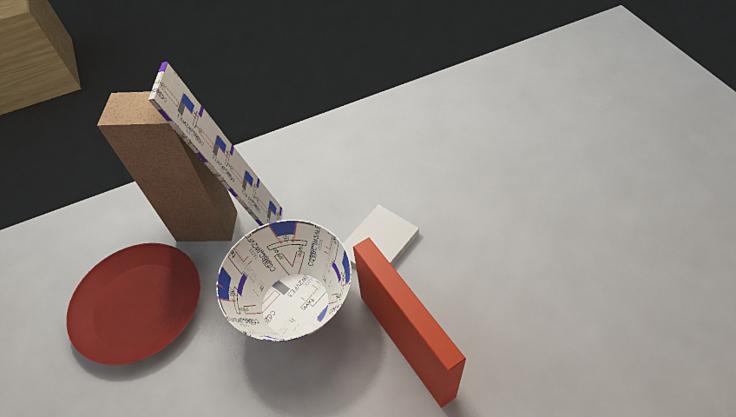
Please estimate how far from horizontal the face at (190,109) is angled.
75 degrees
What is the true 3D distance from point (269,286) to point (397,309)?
18.3 cm
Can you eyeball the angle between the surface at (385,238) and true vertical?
90 degrees
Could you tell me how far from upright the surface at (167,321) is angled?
90 degrees
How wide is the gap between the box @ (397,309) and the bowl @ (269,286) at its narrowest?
0.5 cm
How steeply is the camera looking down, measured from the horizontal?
54 degrees
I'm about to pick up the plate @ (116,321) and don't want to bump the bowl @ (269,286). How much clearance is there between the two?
5.5 cm
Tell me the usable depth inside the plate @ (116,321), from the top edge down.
1.3 cm
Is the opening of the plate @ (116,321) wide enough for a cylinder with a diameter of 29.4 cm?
nope
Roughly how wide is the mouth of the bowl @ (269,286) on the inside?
13.1 cm
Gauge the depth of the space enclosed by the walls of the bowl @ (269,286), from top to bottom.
6.4 cm
